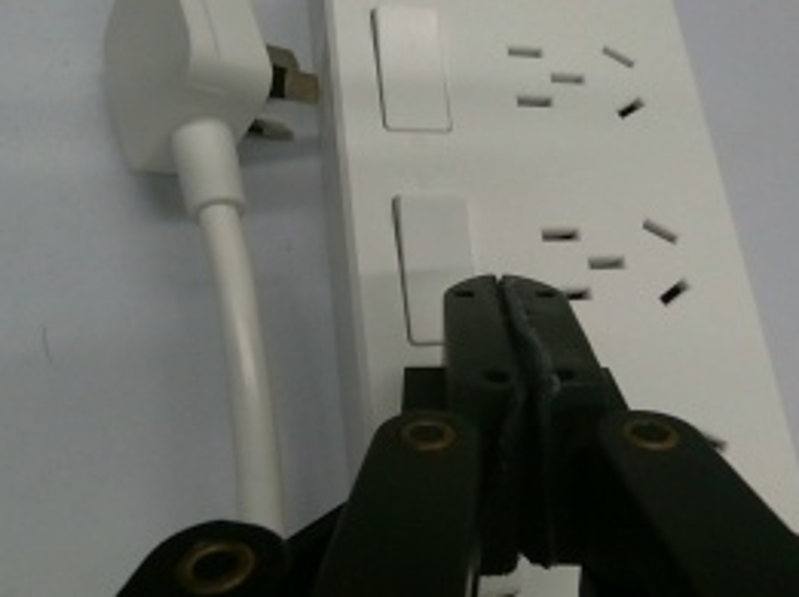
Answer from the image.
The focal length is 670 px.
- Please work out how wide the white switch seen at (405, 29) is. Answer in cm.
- 1.3 cm
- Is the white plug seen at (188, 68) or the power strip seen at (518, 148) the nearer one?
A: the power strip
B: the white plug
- B: the white plug
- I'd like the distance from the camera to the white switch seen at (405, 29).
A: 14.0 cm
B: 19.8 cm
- A: 14.0 cm
